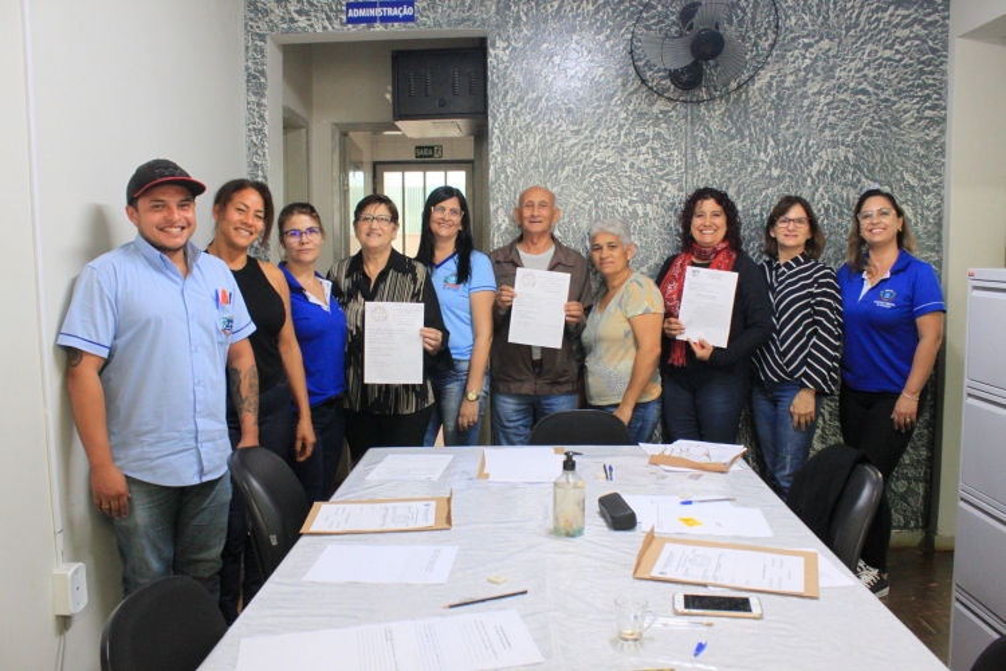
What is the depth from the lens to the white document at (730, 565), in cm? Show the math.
Opposite edges: (655, 560), (806, 575)
True size parallel to the image plane ≈ 33.9 cm
Apparent size = √((806 − 655)² + (575 − 560)²) = 152 px
Focal length ≈ 710 px
Distance = focal length × true size ÷ apparent size = 710 × 33.9 ÷ 152 = 158.3 cm
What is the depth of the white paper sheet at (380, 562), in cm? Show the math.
Opposite edges: (313, 563), (452, 566)
True size parallel to the image plane ≈ 31.6 cm
Apparent size = √((452 − 313)² + (566 − 563)²) = 139 px
Distance = focal length × true size ÷ apparent size = 710 × 31.6 ÷ 139 = 161.4 cm
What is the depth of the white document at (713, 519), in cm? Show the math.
Opposite edges: (655, 516), (767, 521)
True size parallel to the image plane ≈ 29.5 cm
Apparent size = √((767 − 655)² + (521 − 516)²) = 112 px
Distance = focal length × true size ÷ apparent size = 710 × 29.5 ÷ 112 = 187.0 cm
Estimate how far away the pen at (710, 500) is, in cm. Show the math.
Opposite edges: (679, 502), (735, 498)
True size parallel to the image plane ≈ 16.1 cm
Apparent size = √((735 − 679)² + (502 − 498)²) = 56 px
Distance = focal length × true size ÷ apparent size = 710 × 16.1 ÷ 56 = 204.1 cm
